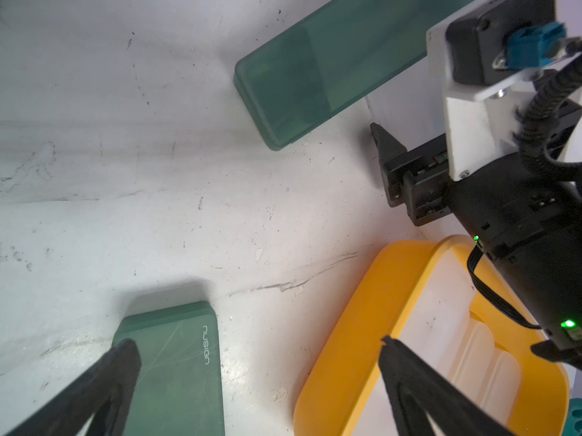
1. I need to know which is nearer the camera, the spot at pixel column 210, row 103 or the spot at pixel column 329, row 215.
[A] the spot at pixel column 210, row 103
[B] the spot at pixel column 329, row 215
[A]
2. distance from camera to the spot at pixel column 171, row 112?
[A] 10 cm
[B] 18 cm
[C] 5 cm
[B]
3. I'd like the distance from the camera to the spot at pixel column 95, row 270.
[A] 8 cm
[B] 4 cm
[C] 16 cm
[C]
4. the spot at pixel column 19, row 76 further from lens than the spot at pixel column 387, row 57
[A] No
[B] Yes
[A]
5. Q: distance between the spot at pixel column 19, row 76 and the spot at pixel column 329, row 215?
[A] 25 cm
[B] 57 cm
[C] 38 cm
[A]
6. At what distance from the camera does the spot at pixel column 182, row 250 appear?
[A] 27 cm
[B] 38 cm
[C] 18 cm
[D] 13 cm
[C]
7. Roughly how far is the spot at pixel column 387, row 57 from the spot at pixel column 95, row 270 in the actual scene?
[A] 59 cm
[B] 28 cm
[B]
